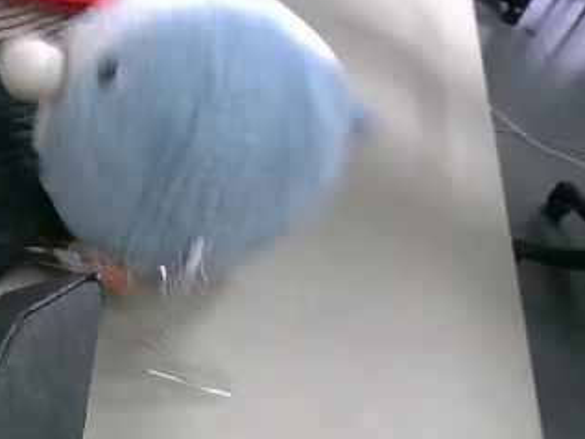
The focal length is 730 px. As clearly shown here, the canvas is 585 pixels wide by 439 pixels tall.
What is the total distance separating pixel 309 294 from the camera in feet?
0.72

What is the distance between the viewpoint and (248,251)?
16.6 centimetres

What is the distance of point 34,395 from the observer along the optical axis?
77mm

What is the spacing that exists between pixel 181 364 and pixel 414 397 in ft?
0.22

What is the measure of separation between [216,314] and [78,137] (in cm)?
7.1

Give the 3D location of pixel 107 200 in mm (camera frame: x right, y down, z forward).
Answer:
(-39, -4, 153)

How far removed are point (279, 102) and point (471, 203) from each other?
14.4 cm

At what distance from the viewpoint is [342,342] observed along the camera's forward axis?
0.694ft

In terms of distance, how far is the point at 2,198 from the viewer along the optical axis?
174mm

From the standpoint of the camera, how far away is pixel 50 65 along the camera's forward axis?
14.6 cm

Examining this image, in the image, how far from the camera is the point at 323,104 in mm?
157

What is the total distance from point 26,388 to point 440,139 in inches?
9.71

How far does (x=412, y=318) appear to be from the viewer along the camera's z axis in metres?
0.23

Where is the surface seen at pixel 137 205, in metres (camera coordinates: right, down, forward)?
(-0.033, -0.003, 0.153)

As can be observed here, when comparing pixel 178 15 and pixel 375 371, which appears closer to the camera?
pixel 178 15

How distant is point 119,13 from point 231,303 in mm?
90

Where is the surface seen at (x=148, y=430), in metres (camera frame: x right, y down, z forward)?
(-0.034, 0.050, 0.171)

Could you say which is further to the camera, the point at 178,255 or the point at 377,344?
the point at 377,344

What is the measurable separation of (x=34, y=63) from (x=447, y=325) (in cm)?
14.7

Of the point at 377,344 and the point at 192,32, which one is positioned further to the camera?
the point at 377,344

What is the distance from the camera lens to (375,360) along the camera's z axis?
211 millimetres
